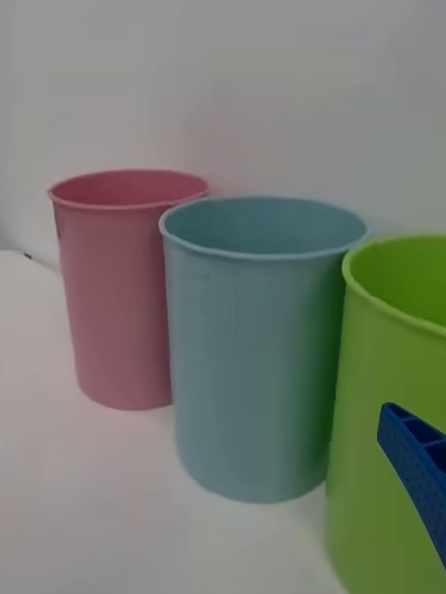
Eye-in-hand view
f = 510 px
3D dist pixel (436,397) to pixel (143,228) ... 11 inches
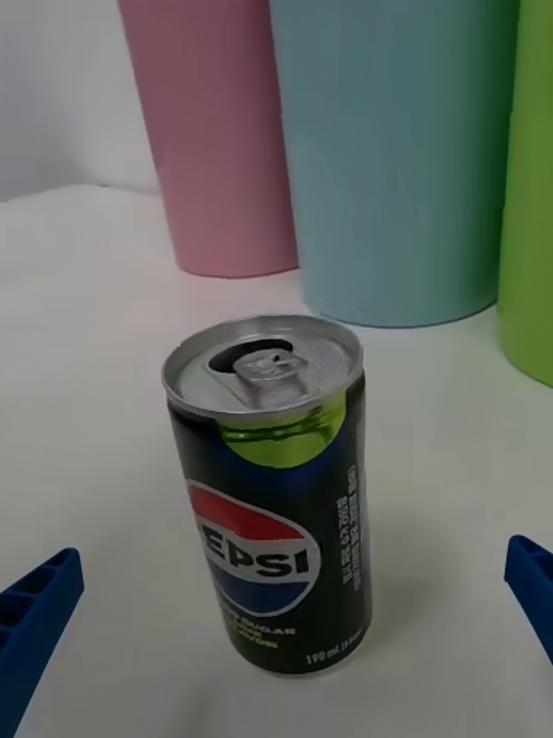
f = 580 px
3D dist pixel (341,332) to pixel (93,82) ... 31 inches
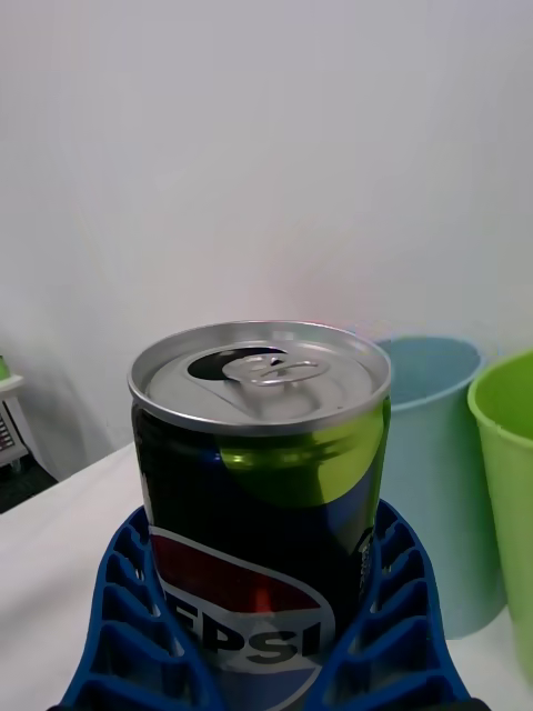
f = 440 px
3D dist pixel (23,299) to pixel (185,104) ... 46 inches
